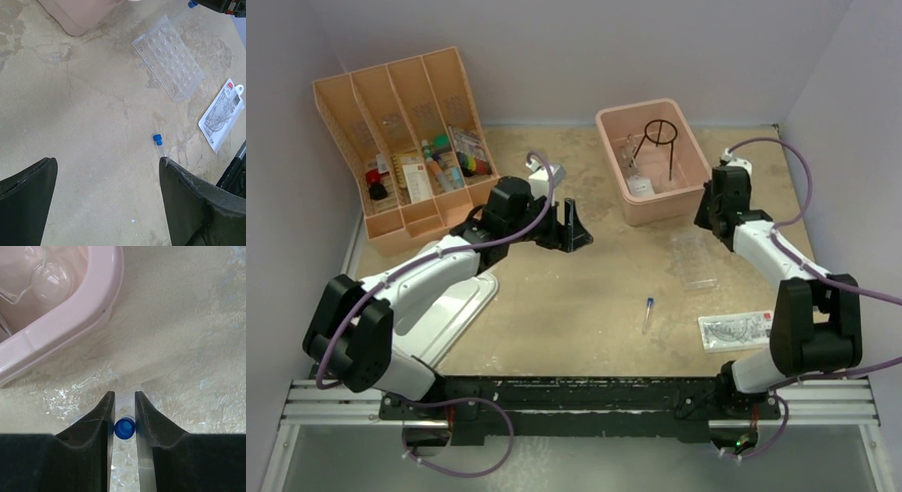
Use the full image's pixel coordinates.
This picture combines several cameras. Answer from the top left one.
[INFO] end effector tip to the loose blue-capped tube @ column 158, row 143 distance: 231 mm
